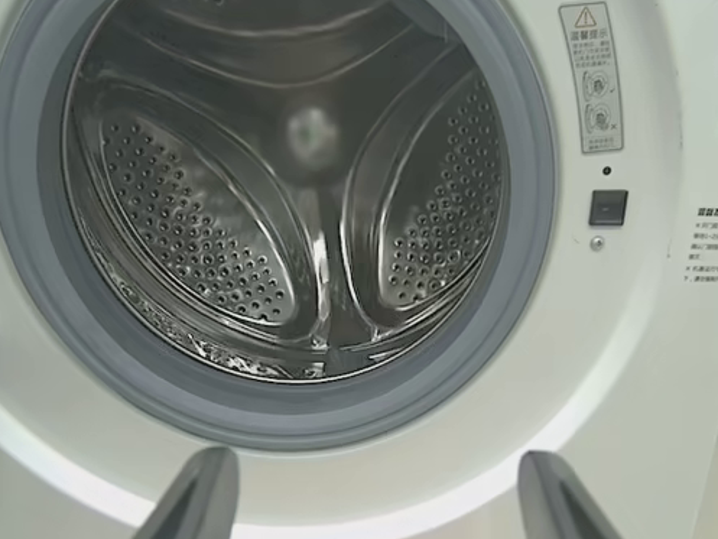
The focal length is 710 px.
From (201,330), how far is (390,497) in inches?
7.04

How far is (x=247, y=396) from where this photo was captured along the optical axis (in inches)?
18.72

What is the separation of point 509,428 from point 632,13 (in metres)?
0.26

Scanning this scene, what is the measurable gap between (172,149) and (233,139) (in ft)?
0.15

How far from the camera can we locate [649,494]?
1.548 ft

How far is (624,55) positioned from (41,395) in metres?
0.41

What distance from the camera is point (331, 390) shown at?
1.553 ft

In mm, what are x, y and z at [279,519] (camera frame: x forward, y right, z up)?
(496, -58, -182)

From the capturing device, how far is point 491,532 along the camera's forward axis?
48.7cm

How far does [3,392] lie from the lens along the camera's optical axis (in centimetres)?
47.2

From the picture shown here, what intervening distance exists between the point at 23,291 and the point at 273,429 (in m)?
0.18

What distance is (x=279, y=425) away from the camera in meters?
0.48

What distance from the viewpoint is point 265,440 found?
0.48m

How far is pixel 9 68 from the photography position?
0.42 meters

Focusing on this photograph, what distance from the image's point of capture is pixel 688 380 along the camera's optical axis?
0.44 meters

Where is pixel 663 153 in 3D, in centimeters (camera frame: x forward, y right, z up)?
(41.6, 17.5, 6.5)

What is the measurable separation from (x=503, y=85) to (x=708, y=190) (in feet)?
0.43

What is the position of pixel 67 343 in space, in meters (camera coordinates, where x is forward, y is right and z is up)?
(0.465, -0.189, -0.049)
